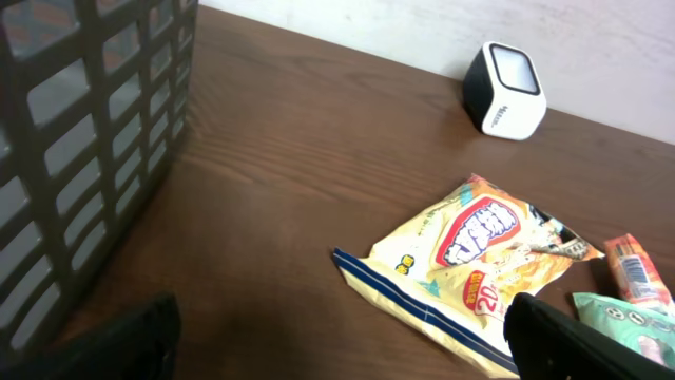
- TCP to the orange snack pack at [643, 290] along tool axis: 148 mm
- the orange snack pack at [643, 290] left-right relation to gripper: right
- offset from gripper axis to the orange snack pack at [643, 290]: right by 255 mm and down by 128 mm
